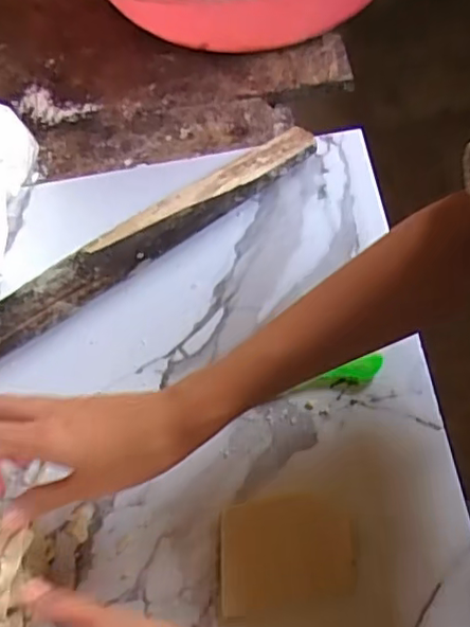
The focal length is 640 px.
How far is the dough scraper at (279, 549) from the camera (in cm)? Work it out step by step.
Endpoints: (219, 557), (355, 557)
Real size ≈ 8.7 cm
Size in the image = 355 - 219 = 136 px
Distance = focal length · real size / size in the image = 640 · 8.7 / 136 = 40.9 cm
